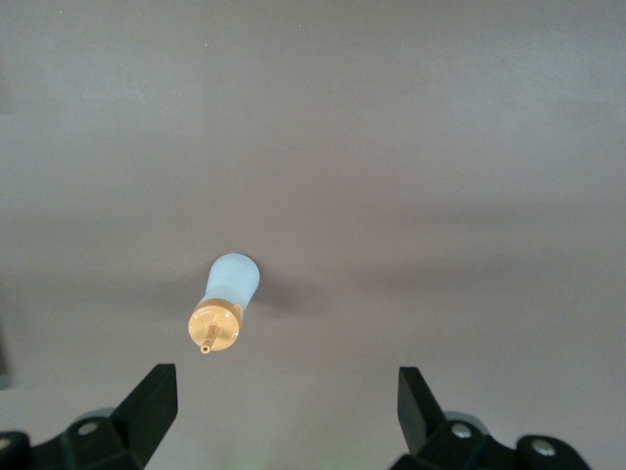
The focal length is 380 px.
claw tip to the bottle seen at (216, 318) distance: 9.6in.
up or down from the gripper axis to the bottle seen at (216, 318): Down.
